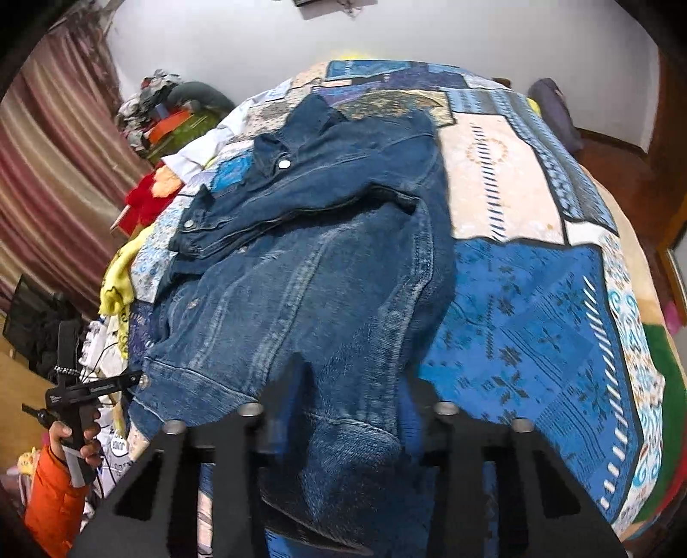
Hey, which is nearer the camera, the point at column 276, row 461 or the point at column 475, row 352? The point at column 276, row 461
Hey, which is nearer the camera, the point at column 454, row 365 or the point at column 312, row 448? The point at column 312, row 448
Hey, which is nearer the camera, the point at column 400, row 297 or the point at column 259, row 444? The point at column 259, row 444
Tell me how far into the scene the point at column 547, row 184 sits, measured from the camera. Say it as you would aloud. Twenty centimetres
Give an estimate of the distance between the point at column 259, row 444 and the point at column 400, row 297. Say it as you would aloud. Ten centimetres
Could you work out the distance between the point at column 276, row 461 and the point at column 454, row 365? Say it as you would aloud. Eleven centimetres
